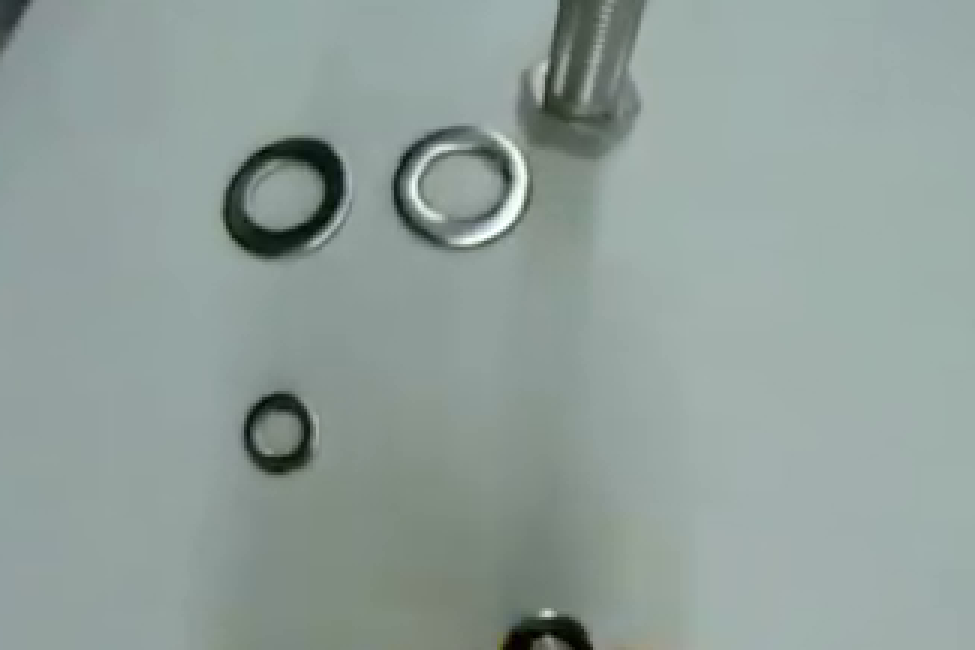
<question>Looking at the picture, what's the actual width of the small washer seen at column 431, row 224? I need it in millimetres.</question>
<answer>approximately 34 mm</answer>
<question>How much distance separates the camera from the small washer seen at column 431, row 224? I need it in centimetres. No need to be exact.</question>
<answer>approximately 15 cm</answer>
